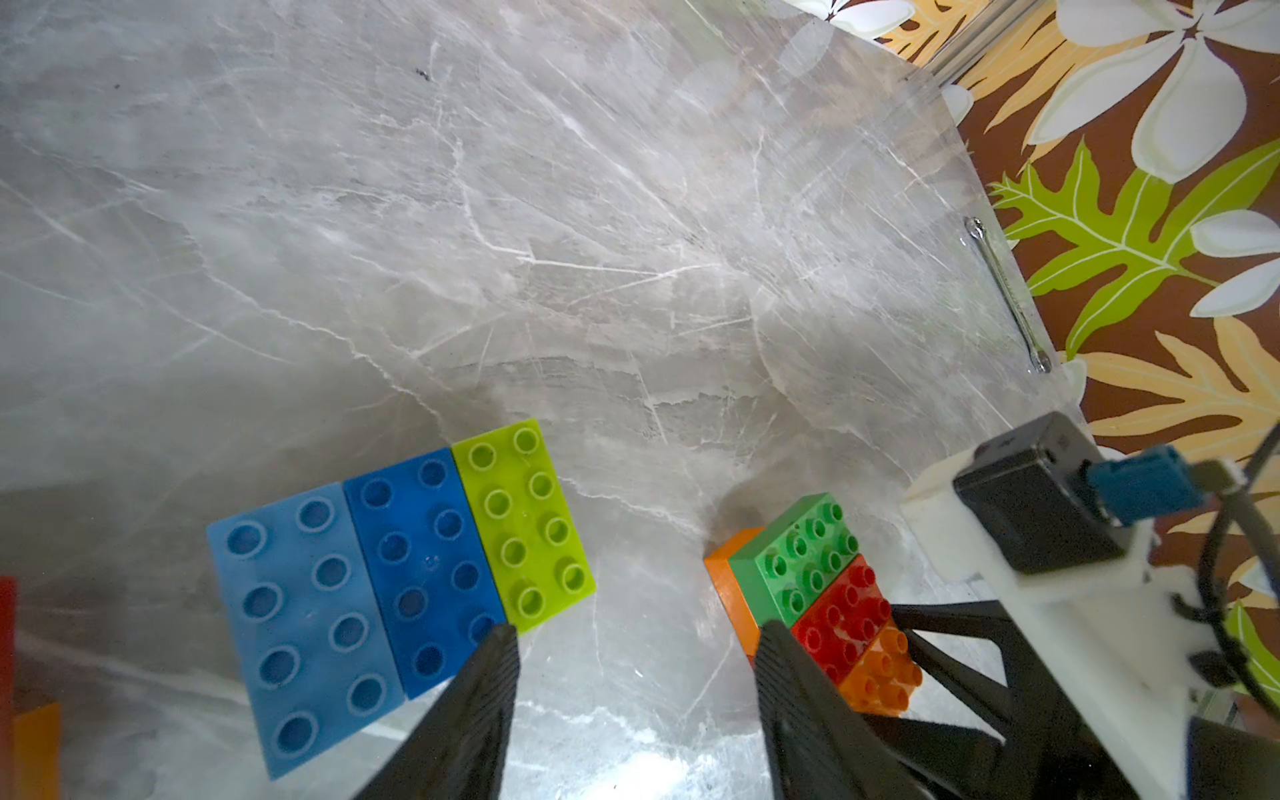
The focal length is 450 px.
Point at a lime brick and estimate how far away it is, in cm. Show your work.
Position in the image: (527, 523)
Endpoints: (481, 541), (570, 511)
Size in the image = √((570 - 481)² + (541 - 511)²) = 94 px
Real size ≈ 3.1 cm
Distance from the camera = focal length · real size / size in the image = 450 · 3.1 / 94 = 14.8 cm
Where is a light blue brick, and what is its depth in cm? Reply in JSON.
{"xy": [305, 623], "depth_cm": 12.1}
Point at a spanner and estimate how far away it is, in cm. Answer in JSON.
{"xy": [1007, 293], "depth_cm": 50.0}
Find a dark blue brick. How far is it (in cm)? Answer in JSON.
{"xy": [427, 567], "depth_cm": 13.7}
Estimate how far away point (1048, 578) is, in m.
0.120
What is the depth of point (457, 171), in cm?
22.9
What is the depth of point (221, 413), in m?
0.157
